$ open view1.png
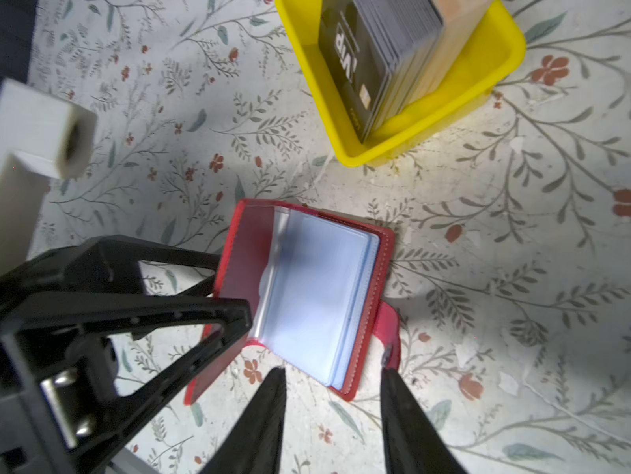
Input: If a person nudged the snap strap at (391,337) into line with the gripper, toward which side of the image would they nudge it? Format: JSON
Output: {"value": "left"}
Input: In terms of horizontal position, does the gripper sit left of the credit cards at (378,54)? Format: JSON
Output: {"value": true}
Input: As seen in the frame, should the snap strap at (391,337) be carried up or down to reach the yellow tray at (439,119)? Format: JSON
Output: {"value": "up"}
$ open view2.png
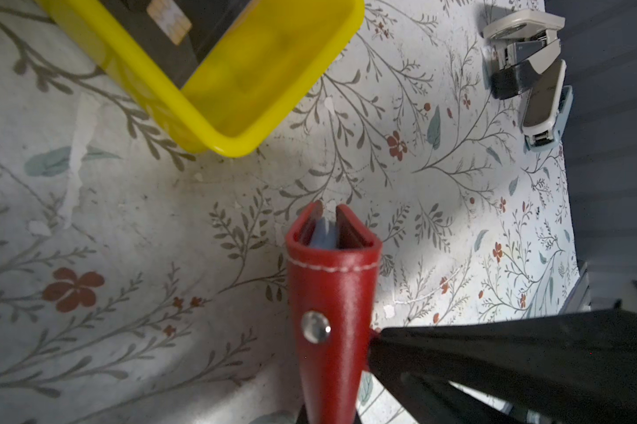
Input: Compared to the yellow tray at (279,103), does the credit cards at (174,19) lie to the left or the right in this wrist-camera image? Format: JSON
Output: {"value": "left"}
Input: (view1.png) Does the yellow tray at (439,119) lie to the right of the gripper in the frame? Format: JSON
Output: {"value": true}
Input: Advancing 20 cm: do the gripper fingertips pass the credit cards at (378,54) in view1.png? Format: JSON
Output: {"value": true}
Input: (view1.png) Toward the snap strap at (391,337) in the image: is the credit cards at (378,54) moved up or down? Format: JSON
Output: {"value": "down"}
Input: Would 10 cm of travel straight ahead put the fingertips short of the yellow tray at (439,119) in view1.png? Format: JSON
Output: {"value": false}
